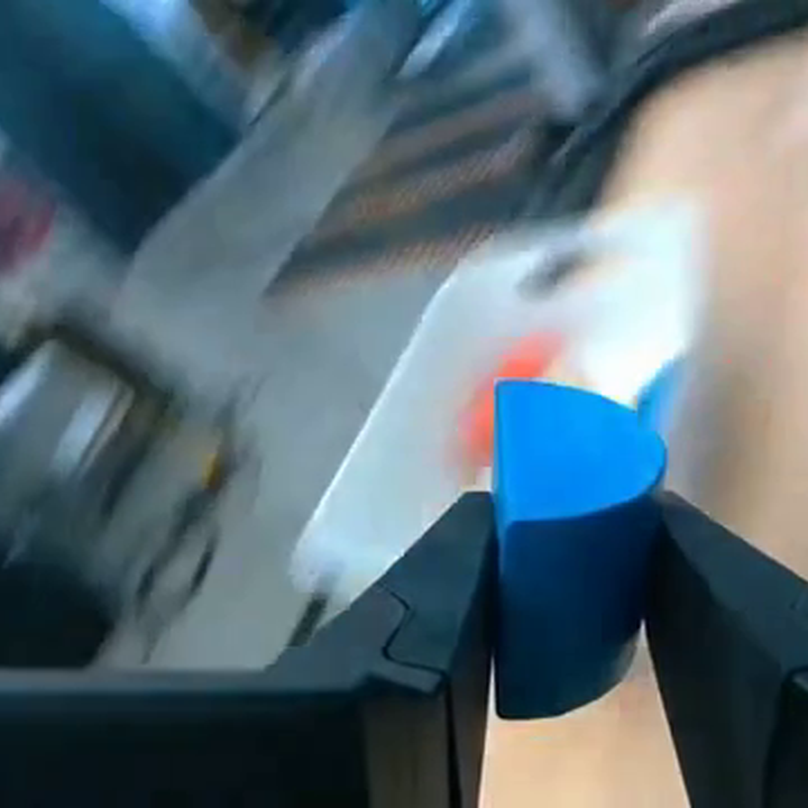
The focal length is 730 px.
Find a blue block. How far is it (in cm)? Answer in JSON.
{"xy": [573, 528], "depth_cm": 8.7}
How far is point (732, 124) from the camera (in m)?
0.51
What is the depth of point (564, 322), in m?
0.40
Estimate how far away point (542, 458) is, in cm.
9.9
